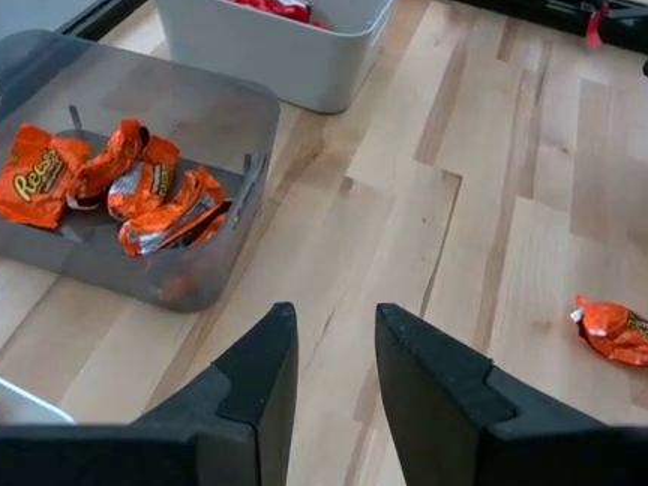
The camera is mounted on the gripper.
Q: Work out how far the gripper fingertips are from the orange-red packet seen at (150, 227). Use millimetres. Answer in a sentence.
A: The gap between the jaw tips and the orange-red packet seen at (150, 227) is about 224 mm.
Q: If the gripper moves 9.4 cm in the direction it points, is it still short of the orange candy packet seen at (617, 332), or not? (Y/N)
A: Y
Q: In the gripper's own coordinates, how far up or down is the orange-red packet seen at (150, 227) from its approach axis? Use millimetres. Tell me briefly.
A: Go 43 mm down.
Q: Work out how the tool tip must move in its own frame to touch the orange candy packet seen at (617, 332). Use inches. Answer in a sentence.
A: It's 7.5 in right, 4.0 in down and 6.6 in forward in the gripper's frame.
